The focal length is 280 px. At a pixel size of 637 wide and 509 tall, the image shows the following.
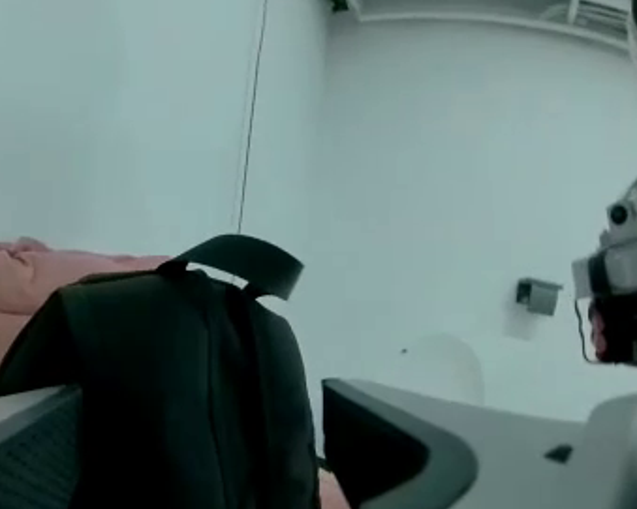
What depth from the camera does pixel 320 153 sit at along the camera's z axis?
149.0 centimetres

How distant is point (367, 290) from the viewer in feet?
4.509

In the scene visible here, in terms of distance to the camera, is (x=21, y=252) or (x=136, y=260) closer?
(x=21, y=252)

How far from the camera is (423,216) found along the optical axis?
1358 mm

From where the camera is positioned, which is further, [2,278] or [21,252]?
[21,252]

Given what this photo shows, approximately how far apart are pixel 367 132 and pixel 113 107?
130.6 centimetres

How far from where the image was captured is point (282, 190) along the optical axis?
109.1 cm

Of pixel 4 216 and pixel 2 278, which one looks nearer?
pixel 2 278

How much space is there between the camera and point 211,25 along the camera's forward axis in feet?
1.769

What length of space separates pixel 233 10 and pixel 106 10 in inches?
17.87

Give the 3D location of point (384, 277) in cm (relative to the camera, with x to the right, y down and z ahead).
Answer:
(30.1, 10.2, 136.6)

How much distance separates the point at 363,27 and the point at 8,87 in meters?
1.899

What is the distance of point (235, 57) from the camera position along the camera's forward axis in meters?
0.661

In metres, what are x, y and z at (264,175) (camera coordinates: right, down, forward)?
(-0.171, -0.264, 0.921)

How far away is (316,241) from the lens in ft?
4.726

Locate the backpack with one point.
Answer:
(194, 457)

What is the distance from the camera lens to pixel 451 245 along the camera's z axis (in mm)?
1323

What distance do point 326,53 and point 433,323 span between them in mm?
1531
